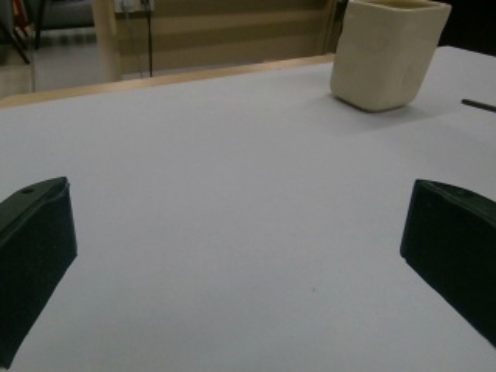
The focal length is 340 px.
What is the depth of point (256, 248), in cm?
21.4
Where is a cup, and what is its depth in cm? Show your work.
Location: (391, 27)
Edge pixels: (338, 40), (430, 63)
Size in the image = √((430 − 338)² + (63 − 40)²) = 95 px
Physical size ≈ 10.1 cm
Depth = focal length × physical size / size in the image = 340 × 10.1 / 95 = 36.1 cm
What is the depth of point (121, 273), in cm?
19.9
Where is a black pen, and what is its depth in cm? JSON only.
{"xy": [468, 103], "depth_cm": 41.0}
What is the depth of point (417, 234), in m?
0.090
